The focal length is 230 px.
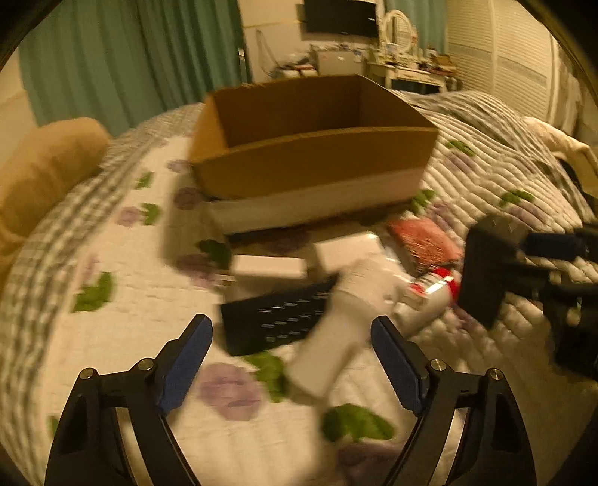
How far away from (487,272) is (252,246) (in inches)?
8.17

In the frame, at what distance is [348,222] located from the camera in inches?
9.55

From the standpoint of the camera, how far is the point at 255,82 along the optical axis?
1740mm

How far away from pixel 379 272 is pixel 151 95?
7.783ft

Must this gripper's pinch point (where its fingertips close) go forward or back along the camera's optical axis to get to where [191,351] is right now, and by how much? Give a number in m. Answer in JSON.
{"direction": "back", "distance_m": 0.046}

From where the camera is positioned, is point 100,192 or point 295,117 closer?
point 100,192

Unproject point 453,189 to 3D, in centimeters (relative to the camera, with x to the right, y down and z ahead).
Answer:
(21.0, -8.6, 23.2)

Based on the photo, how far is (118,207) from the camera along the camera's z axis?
219mm

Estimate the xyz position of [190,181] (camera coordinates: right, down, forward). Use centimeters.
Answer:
(-14.1, -10.6, 29.3)

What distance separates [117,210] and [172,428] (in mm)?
241

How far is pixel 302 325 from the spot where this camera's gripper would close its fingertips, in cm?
3.5

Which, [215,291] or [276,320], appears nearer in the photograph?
[276,320]

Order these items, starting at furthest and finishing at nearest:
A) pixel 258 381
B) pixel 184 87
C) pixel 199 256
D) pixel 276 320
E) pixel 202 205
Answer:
pixel 184 87
pixel 202 205
pixel 199 256
pixel 276 320
pixel 258 381

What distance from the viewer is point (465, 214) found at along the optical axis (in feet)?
0.69

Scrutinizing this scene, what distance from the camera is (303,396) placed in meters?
0.13

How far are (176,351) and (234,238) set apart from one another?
0.506 ft

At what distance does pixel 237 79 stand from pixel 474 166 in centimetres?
232.5

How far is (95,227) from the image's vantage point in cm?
17.3

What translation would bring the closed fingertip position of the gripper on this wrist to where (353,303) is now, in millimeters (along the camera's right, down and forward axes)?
(38, -6, 1)

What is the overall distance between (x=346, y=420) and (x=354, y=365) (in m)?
0.04

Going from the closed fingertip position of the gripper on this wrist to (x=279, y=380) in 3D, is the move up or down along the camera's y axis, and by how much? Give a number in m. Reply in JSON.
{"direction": "down", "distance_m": 0.049}

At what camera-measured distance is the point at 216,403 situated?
0.11m

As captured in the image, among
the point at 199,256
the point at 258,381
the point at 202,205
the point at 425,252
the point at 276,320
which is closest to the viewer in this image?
the point at 258,381

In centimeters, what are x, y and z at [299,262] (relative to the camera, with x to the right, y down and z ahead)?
(0.8, 0.5, 17.9)

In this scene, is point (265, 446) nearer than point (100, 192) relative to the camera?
Yes

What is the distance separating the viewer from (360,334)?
12.9 centimetres

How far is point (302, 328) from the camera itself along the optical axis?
161mm
